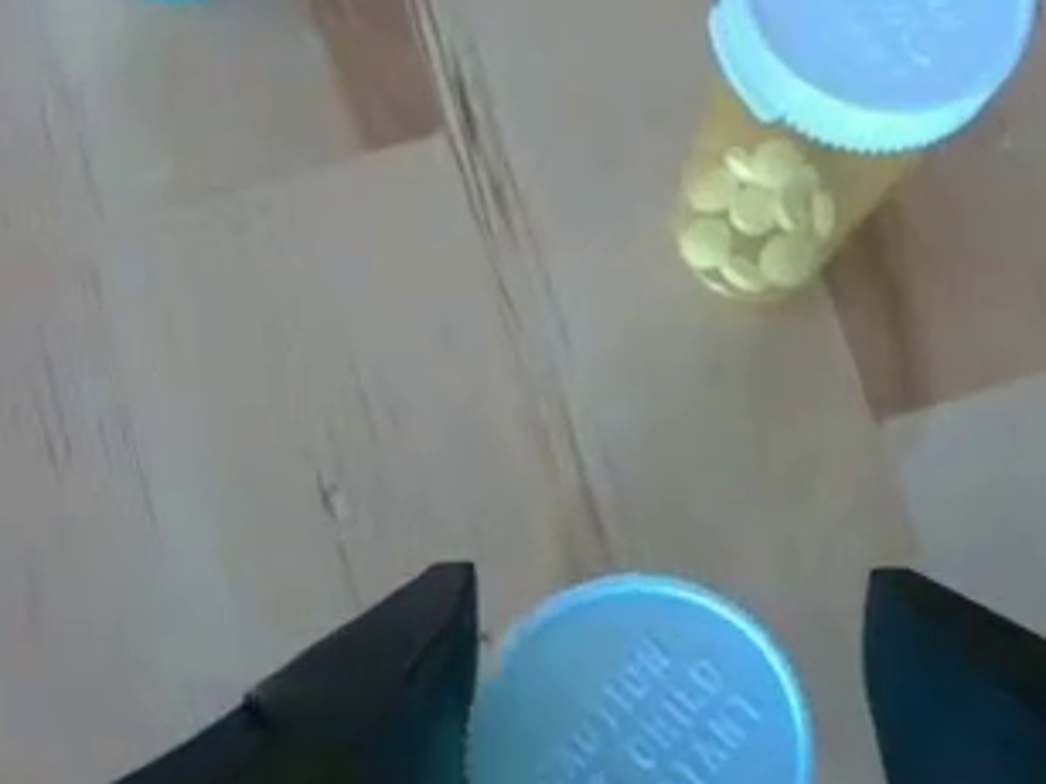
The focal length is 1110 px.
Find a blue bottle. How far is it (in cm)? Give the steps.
Location: (638, 758)
Edges: (468, 758), (812, 758)
Size in the image = 812 - 468 = 344 px
Actual size ~ 2.6 cm
Depth = focal length * actual size / size in the image = 1110 * 2.6 / 344 = 8.4 cm
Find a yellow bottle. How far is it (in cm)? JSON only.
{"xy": [822, 97], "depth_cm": 9.3}
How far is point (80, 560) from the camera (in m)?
0.144
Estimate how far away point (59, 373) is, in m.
0.148
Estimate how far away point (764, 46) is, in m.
0.093
